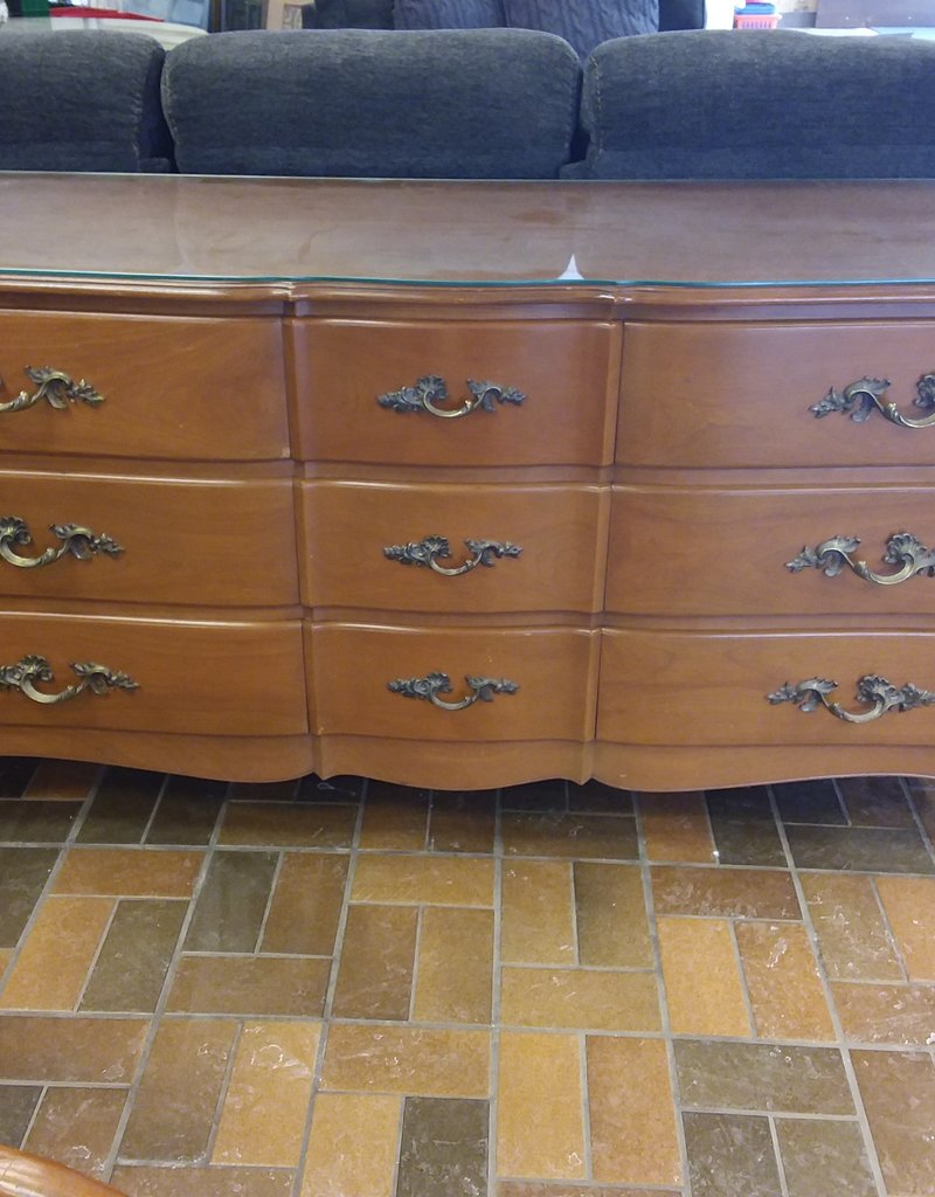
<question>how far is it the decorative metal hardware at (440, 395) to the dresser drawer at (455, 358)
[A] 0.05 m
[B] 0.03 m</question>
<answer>A</answer>
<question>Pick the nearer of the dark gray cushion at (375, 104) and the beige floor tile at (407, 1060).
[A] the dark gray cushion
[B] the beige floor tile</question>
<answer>B</answer>
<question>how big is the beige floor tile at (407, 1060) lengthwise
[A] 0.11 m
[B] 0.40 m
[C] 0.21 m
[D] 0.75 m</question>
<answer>C</answer>
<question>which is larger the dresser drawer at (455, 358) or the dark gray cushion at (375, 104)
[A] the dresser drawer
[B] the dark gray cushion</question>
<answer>B</answer>
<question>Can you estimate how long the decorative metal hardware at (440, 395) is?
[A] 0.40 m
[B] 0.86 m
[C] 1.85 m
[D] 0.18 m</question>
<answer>D</answer>
